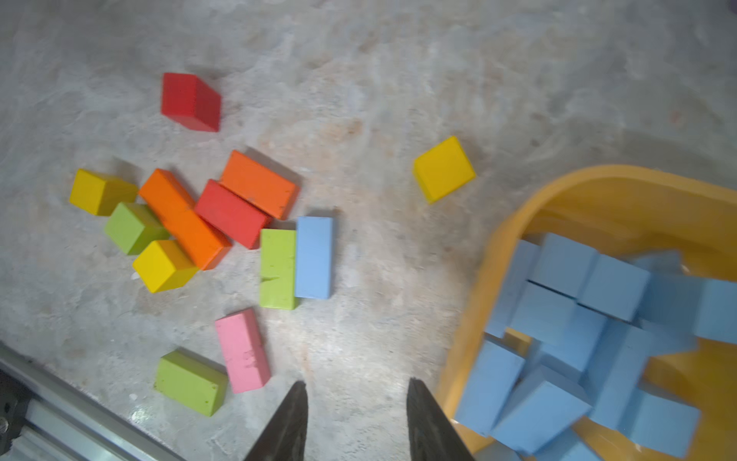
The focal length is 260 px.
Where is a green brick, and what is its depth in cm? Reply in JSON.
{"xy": [277, 268], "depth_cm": 20.9}
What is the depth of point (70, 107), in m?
0.257
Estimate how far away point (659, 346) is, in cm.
16.0
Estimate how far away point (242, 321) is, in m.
0.216
